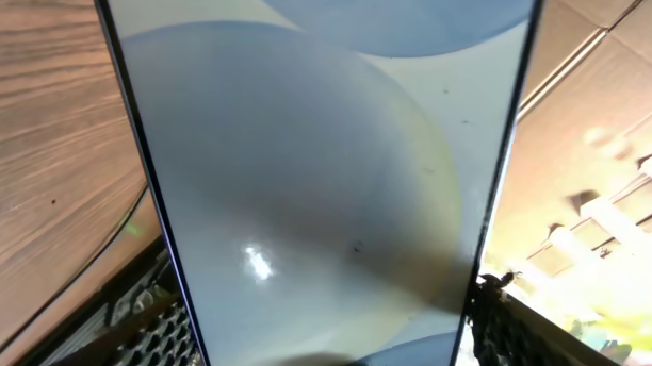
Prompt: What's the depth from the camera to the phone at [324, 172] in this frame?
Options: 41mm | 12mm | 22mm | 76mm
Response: 76mm

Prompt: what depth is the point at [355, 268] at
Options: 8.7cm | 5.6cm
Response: 8.7cm

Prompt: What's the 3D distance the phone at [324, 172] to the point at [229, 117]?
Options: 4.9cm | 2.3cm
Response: 2.3cm

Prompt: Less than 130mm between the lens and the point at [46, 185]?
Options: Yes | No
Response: No

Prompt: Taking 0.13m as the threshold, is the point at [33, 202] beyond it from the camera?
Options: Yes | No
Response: Yes

